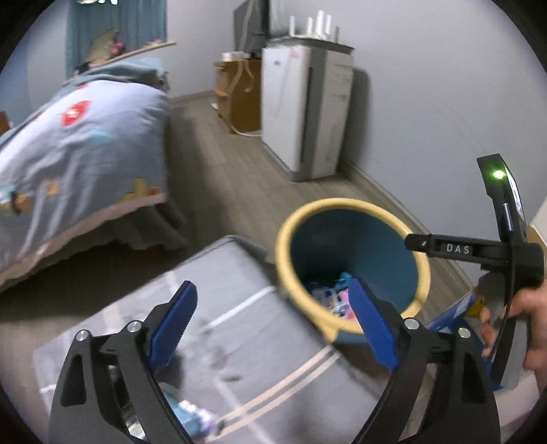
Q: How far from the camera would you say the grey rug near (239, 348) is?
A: 23.1 cm
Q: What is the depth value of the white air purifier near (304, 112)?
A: 67.6 cm
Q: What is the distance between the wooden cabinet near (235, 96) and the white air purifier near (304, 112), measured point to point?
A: 64.6 cm
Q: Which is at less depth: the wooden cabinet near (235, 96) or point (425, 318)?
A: point (425, 318)
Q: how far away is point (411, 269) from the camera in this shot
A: 31.2 cm
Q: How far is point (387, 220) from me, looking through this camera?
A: 36.6 cm
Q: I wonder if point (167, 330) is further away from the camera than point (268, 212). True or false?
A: false
